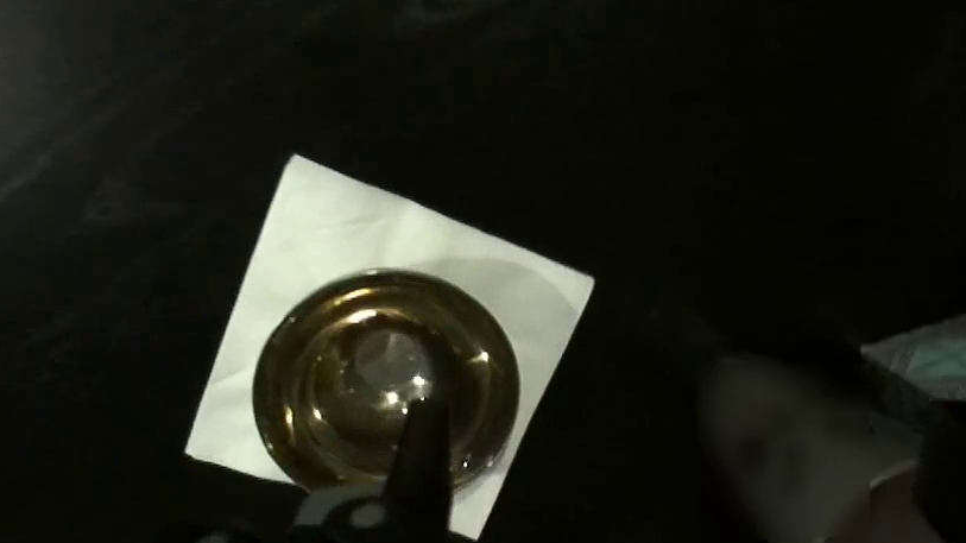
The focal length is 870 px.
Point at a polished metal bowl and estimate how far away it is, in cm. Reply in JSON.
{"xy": [386, 340], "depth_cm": 43.0}
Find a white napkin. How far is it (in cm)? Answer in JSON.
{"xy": [345, 227], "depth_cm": 42.9}
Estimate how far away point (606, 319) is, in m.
0.469
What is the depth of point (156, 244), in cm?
42.1
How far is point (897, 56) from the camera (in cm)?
44.9
